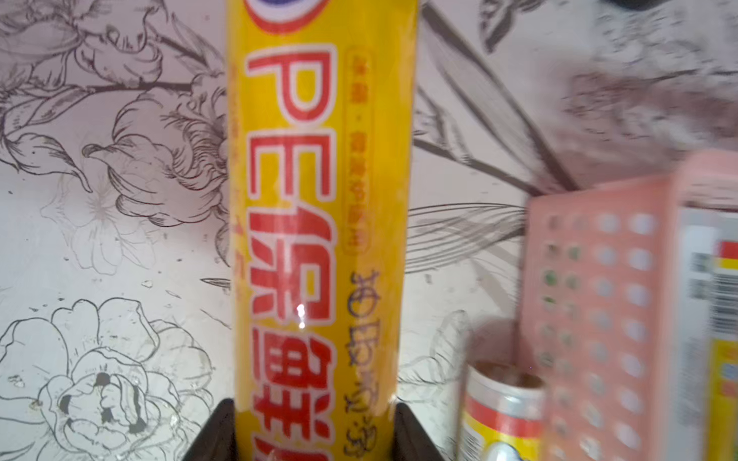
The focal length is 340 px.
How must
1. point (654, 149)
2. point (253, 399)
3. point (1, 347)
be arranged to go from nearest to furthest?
point (253, 399) → point (1, 347) → point (654, 149)

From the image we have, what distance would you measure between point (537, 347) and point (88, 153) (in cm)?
25.7

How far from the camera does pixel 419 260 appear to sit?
0.201 m

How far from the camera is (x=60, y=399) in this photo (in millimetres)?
137

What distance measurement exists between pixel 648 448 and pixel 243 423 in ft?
0.618

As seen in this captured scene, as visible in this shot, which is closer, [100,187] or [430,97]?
[100,187]

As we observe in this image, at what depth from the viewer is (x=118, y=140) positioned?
0.142m

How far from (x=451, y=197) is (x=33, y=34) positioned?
8.64 inches

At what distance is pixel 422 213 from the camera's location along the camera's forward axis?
20.1 centimetres

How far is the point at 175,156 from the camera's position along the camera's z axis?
152 millimetres

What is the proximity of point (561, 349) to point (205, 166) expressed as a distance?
210 mm

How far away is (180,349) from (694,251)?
0.276 metres

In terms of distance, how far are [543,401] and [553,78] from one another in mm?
178

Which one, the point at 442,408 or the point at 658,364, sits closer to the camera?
the point at 658,364

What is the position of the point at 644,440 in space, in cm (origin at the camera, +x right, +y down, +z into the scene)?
(11.9, 8.7, 17.3)

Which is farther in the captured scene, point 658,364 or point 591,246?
point 591,246

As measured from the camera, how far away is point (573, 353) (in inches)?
7.84

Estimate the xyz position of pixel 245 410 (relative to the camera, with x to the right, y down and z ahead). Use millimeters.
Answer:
(-24, 32, 61)

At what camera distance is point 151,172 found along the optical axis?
5.82 inches

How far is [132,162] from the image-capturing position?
145mm

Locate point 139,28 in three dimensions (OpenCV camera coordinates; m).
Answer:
(-0.108, -0.089, 0.143)

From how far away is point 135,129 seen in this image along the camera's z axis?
0.475 ft

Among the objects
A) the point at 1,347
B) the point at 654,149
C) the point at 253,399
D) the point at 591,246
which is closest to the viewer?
the point at 253,399
